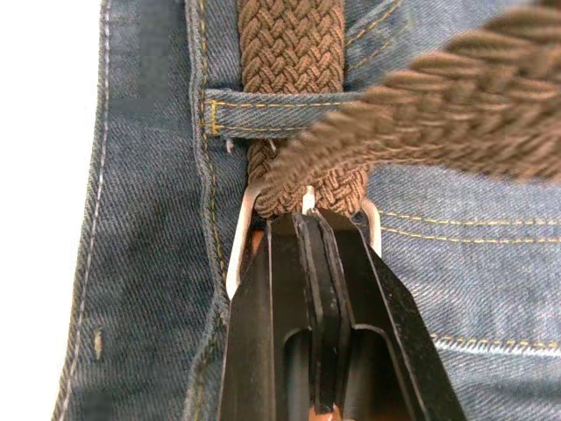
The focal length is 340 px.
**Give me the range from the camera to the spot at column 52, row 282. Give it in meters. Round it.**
~0.09 meters

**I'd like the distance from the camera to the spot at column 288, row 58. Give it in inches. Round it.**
~4 inches

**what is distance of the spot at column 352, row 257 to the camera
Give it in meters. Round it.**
~0.07 meters

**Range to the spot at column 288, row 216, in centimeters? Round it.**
~8 centimeters

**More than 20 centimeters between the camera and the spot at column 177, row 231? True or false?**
false

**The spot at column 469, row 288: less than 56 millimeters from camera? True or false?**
false

